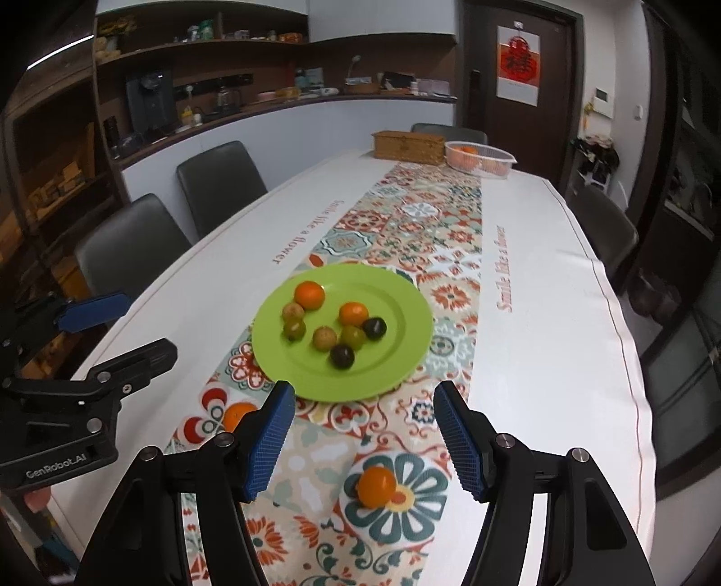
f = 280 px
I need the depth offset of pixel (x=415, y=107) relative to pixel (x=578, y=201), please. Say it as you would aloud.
Eighty-eight centimetres
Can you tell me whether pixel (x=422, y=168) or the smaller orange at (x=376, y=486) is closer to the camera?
The smaller orange at (x=376, y=486)
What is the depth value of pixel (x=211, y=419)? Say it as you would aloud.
Twenty-six centimetres
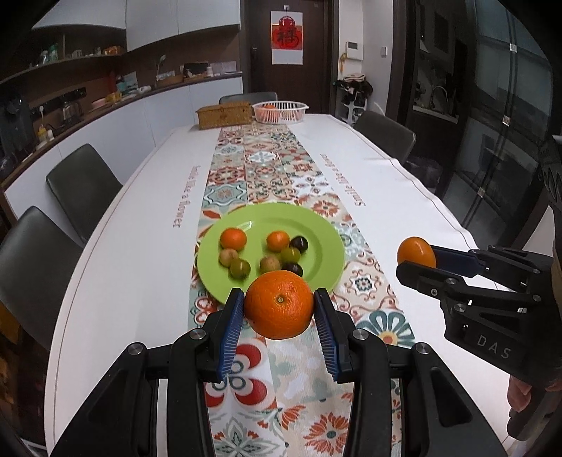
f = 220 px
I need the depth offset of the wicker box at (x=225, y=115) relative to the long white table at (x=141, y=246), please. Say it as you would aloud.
Fifty centimetres
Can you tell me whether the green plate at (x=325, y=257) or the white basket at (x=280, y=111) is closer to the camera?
The green plate
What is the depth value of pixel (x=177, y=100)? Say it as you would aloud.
One hundred forty-six centimetres
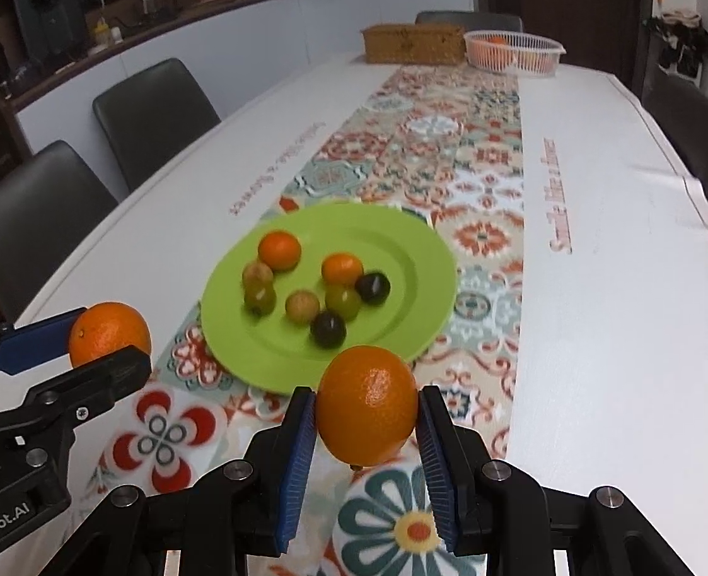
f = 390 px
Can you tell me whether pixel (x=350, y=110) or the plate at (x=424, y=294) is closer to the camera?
The plate at (x=424, y=294)
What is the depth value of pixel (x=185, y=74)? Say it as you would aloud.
One hundred four centimetres
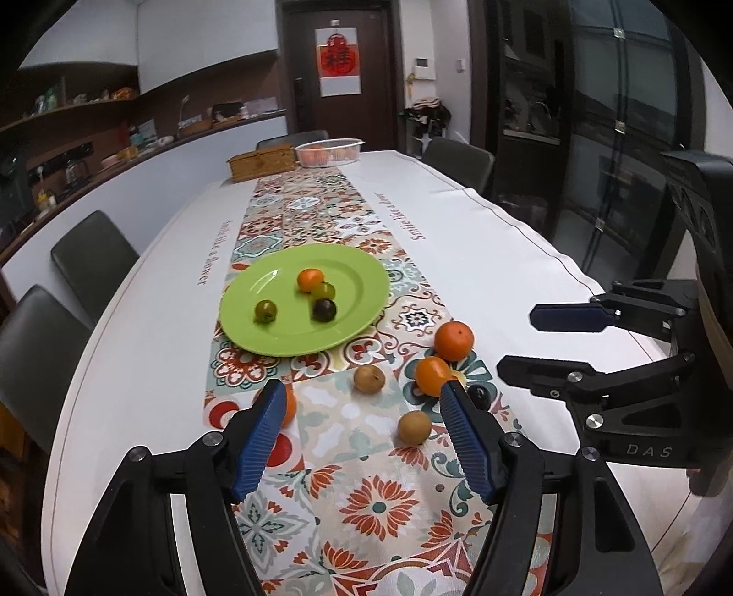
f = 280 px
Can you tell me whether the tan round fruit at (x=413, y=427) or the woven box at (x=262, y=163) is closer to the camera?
The tan round fruit
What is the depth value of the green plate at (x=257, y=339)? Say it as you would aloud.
Twenty-nine centimetres
